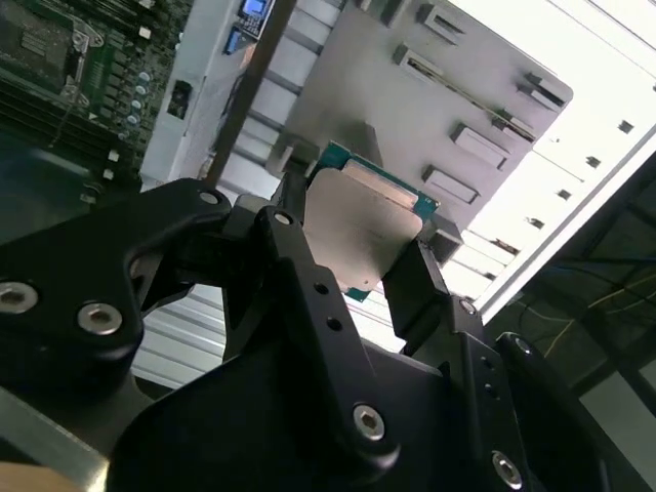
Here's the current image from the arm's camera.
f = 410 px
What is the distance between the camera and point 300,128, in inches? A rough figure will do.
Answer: roughly 15 inches
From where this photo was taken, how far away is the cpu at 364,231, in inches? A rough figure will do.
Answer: roughly 6 inches
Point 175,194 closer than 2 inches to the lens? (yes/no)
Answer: no
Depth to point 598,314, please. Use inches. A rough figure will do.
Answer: roughly 60 inches
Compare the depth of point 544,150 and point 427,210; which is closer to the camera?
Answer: point 427,210
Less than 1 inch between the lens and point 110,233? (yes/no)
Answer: no
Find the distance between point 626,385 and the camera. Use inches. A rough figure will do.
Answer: roughly 64 inches
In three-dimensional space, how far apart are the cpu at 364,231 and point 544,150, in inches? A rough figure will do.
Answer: roughly 13 inches
